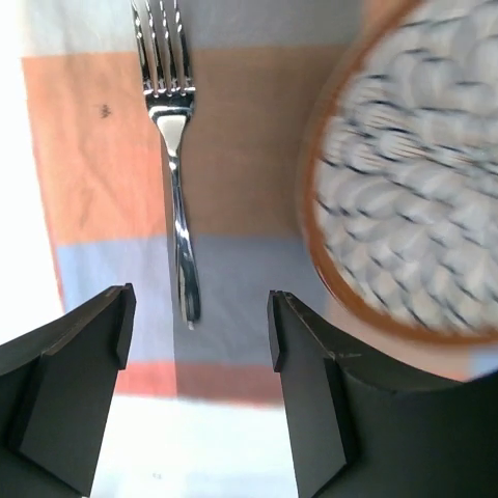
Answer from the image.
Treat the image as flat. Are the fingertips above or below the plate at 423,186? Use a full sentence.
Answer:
In the image, the fingertips are below the plate at 423,186.
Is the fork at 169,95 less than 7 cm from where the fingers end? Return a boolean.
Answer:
false
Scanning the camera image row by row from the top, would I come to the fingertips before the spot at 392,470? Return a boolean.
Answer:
True.
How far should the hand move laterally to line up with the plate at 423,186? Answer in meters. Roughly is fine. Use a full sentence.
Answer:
Compared with the fingertips, the plate at 423,186 sits off to the side by 0.12 m right.
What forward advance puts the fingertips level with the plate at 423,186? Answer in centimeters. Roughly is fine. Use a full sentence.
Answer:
Along the tool axis, the plate at 423,186 sits beyond the tool tip by 9 cm.
